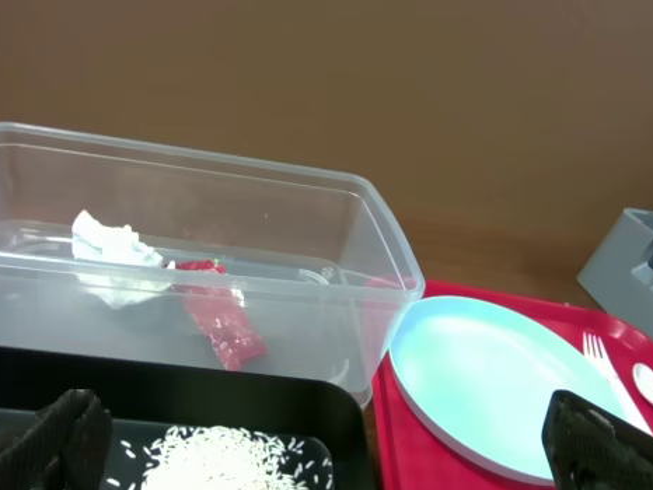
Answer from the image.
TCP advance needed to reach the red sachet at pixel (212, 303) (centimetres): 14
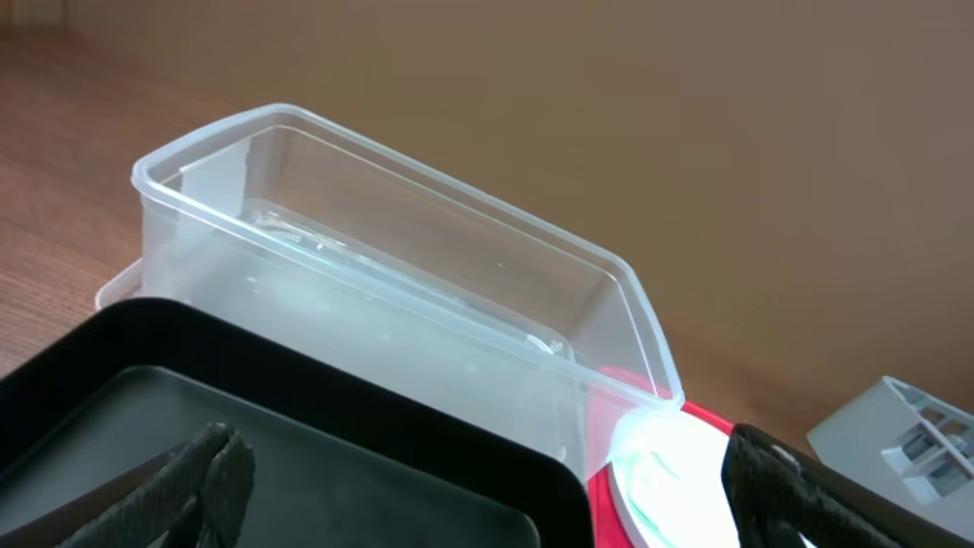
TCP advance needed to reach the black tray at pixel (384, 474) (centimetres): 13
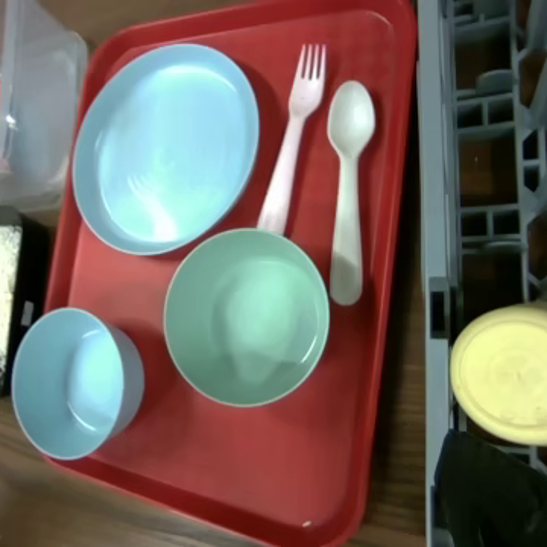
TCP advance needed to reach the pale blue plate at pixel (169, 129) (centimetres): 38
